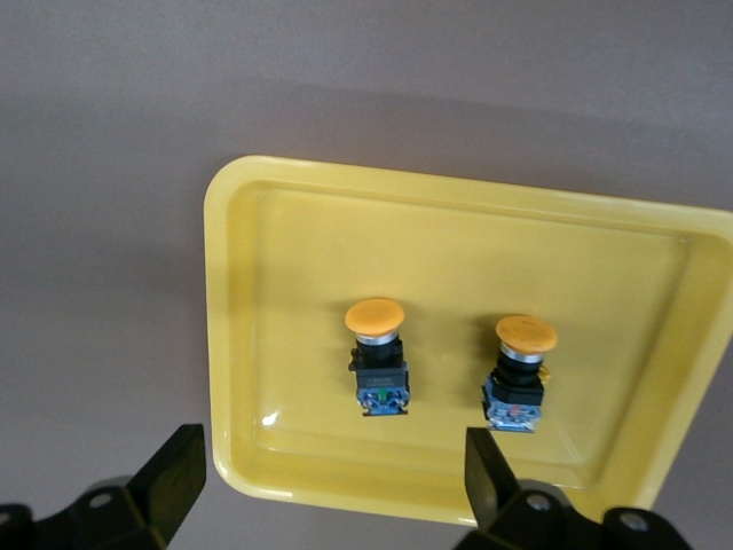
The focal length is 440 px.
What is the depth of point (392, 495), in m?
0.350
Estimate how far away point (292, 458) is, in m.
0.364
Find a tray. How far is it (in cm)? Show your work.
Position in the image: (630, 277)
Endpoints: (209, 322), (709, 379)
Span in the image = √((709 − 209)² + (379 − 322)²) = 503 px
Actual span ≈ 33.2 cm
Depth = focal length × actual span / span in the image = 440 × 33.2 / 503 = 29.0 cm
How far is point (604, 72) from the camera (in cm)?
25.3
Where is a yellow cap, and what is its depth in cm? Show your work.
Position in the image: (372, 317)
Endpoints: (346, 317), (403, 317)
Span in the image = 403 − 346 = 57 px
Actual span ≈ 3.8 cm
Depth = focal length × actual span / span in the image = 440 × 3.8 / 57 = 29.3 cm
